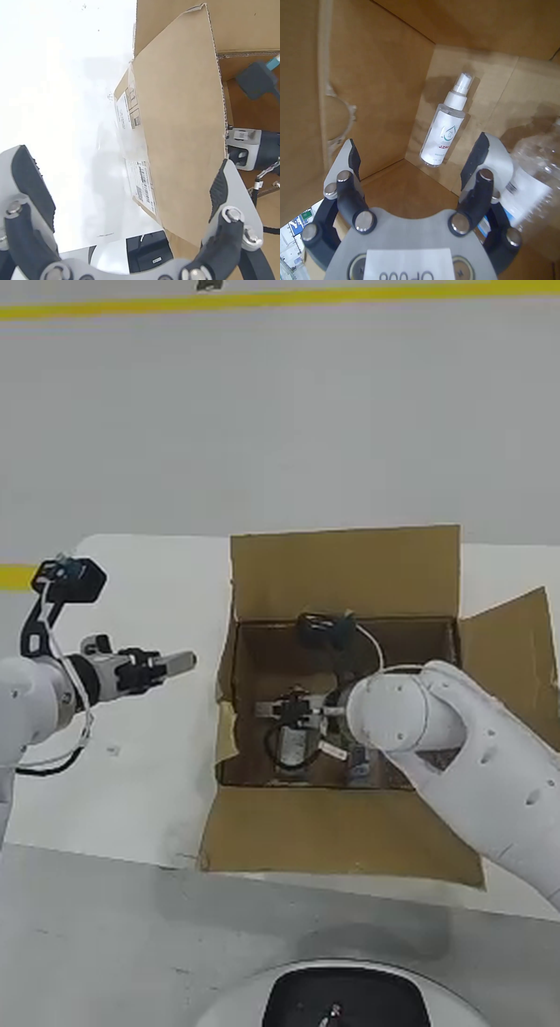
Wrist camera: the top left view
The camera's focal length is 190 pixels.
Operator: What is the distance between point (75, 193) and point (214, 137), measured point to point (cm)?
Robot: I get 32.1 centimeters.
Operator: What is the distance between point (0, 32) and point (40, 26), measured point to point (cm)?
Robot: I get 7.5 centimeters.
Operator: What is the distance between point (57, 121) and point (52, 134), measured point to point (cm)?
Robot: I get 2.9 centimeters.
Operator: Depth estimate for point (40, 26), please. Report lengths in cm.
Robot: That's 36.6 centimeters.
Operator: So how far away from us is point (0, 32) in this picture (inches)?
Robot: Depth: 13.5 inches.
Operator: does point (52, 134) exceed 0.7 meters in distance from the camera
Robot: No
